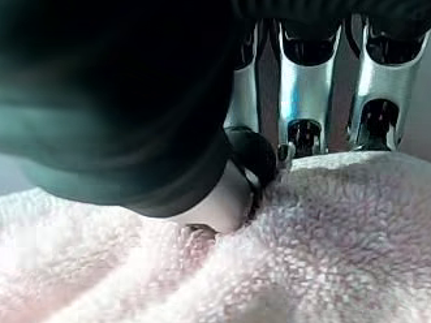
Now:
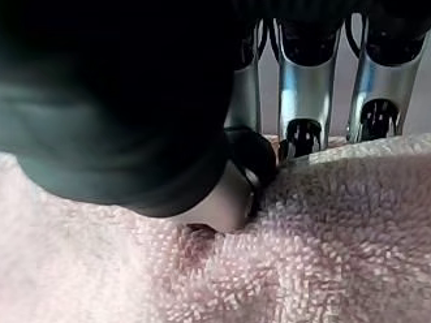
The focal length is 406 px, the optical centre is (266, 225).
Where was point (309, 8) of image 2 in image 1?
on the gripper
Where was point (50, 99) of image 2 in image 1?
on the gripper
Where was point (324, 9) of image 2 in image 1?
on the gripper
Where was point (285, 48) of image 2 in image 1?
on the gripper
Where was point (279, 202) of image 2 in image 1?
moved
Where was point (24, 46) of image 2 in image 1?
on the gripper
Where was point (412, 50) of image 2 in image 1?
on the gripper
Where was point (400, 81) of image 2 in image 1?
on the gripper
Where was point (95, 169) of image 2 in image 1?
on the gripper
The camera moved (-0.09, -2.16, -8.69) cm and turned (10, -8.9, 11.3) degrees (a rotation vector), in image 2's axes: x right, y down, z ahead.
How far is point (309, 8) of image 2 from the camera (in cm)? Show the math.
Same point in image 1: it moves with the camera, so can't triangulate
Depth by eye ≈ 7.7 cm
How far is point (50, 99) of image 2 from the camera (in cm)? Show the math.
Same point in image 1: it moves with the camera, so can't triangulate
Depth by eye ≈ 5.0 cm
